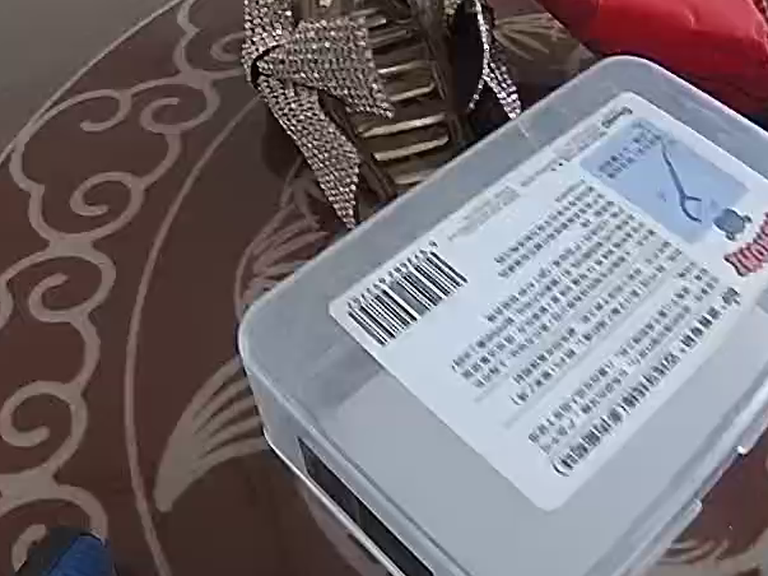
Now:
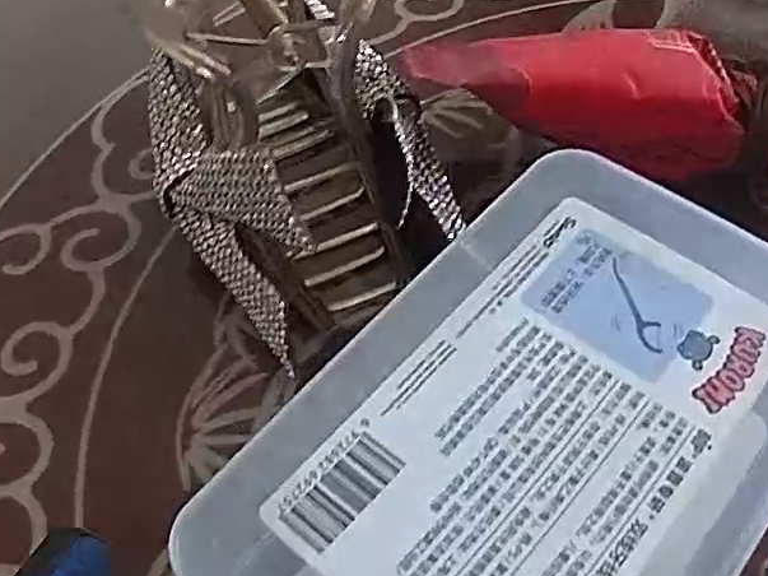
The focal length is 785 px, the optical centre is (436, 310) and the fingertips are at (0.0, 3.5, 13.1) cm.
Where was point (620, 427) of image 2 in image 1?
[659, 274]
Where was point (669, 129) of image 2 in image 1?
[721, 65]
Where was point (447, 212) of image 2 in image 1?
[513, 105]
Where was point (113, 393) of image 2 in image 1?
[179, 239]
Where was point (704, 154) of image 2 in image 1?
[751, 93]
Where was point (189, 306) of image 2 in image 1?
[258, 172]
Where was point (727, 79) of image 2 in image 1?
out of view
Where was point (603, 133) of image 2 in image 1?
[661, 56]
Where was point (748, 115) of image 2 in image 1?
out of view
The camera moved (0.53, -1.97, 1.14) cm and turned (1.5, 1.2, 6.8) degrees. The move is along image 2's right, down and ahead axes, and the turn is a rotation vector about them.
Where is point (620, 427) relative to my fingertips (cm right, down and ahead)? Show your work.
Same point in image 1: (659, 274)
Lens distortion: small
Corrected for the turn = (659, 274) rotated by (-1.5, -1.2, -6.8) degrees = (637, 270)
Shift in y = 270 - 427 = -157 px
Pixels from centre = 270 - 310 = -40 px
Depth = (focal length * move down - pixels from centre * move ahead) / shift = (785 * (-1.97) - (-40) * 1.14) / (-157) = (-1546.45 - (-45.6)) / (-157) = -1500.85 / (-157) = 9.6 cm
Right of the camera = (x - centre x) * depth / focal length = (620 - 436) * 9.6 / 785 = 2.3 cm
Down from the camera = (y - centre y) * depth / focal length = (427 - 310) * 9.6 / 785 = 1.4 cm
Offset = (right, down, depth) - fingertips = (2.3, 1.4, 9.6) - (0.0, 3.5, 13.1) = (2.3, -2.1, -3.5) cm
Between the fingers? no
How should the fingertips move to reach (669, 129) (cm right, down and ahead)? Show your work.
Same point in image 1: (721, 65)
Lens distortion: too large to triangulate
Depth by eye ~ 13.9 cm
Right of the camera ~ 4.3 cm
Down from the camera ~ -3.4 cm
Offset = (right, down, depth) - fingertips = (4.3, -3.4, 13.9) - (0.0, 3.5, 13.1) = (4.3, -6.9, 0.8) cm
Between the fingers? no
